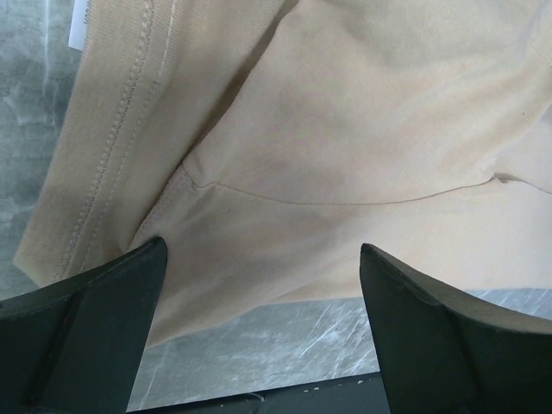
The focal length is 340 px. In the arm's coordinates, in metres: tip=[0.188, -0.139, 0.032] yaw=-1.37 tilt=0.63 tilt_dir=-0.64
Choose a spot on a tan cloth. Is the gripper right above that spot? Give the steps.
Tan cloth: pixel (274, 135)
Spot straight below the gripper: (241, 226)
Offset right in the picture ≈ 0.017 m
Offset up in the picture ≈ 0.043 m
Picture right, in the arm's axes = (cos(yaw), sin(yaw)) = (cos(-1.37), sin(-1.37)) = (0.199, -0.980)
Picture up, in the arm's axes = (-sin(yaw), cos(yaw)) = (0.980, 0.199)
Move = offset right × picture right + offset up × picture up = 0.017 × (0.199, -0.980) + 0.043 × (0.980, 0.199) = (0.046, -0.008) m
New position = tip + move = (0.188, -0.139) + (0.046, -0.008) = (0.234, -0.147) m
Length of the move = √(0.046² + (-0.008)²) = 0.047 m
Lined up (within 0.02 m)? 0.047 ≥ 0.02, so no
